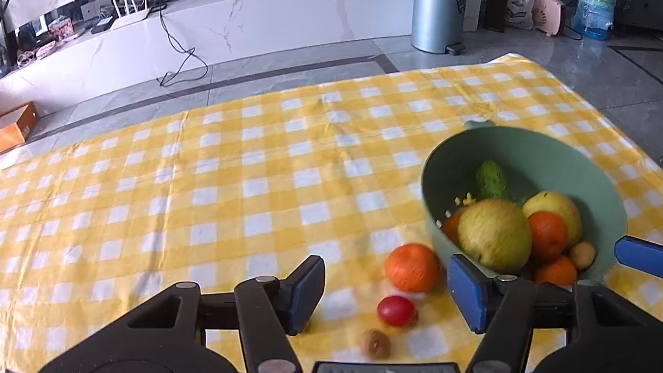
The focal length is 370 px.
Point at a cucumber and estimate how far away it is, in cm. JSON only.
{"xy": [491, 178], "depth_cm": 35.6}
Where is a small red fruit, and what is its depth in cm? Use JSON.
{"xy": [397, 311], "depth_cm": 27.9}
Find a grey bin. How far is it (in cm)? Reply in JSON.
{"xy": [439, 7], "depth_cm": 148.8}
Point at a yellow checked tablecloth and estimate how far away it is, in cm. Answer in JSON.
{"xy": [237, 182], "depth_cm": 40.9}
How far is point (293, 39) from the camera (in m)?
1.61
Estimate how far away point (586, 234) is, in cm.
32.5
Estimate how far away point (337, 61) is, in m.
1.55
